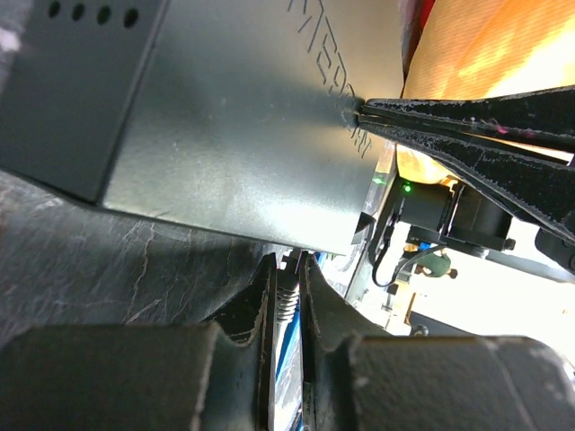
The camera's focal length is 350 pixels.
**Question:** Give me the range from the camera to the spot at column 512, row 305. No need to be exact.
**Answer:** It's roughly 155 inches from the lens.

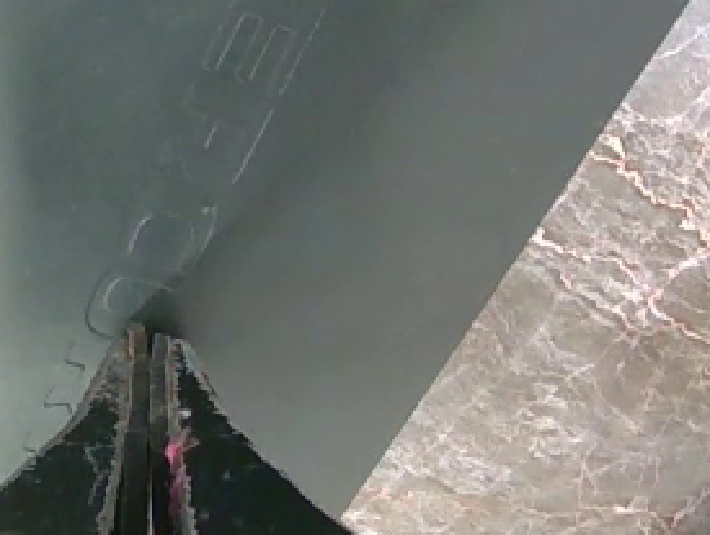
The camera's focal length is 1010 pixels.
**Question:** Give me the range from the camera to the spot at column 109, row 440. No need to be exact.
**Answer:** It's roughly 4 inches from the lens.

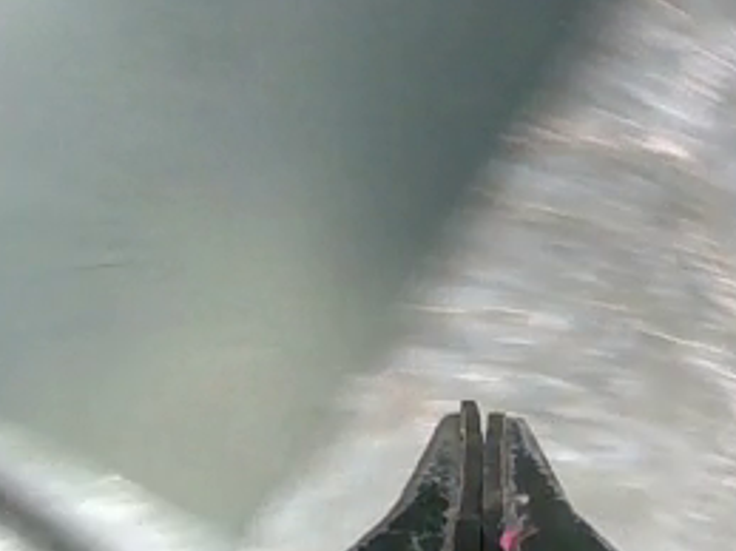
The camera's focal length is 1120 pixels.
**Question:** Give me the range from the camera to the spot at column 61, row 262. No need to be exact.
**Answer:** It's roughly 9 inches from the lens.

